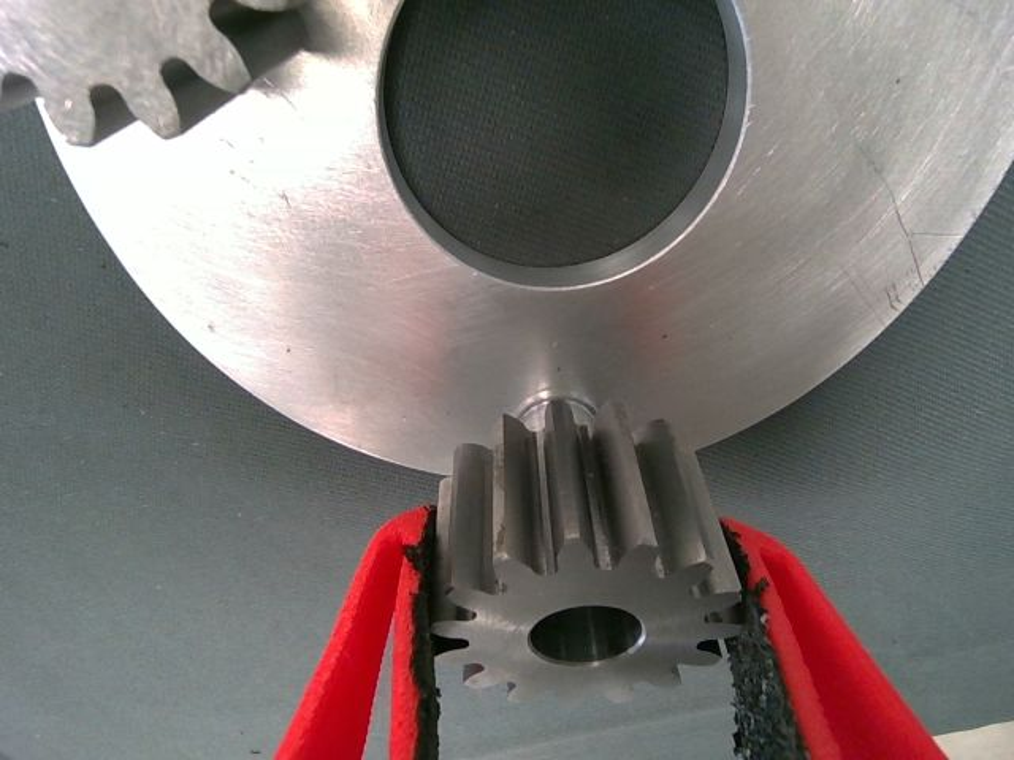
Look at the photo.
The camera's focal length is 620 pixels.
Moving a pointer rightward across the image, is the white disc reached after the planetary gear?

No

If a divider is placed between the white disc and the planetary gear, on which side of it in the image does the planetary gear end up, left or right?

Right

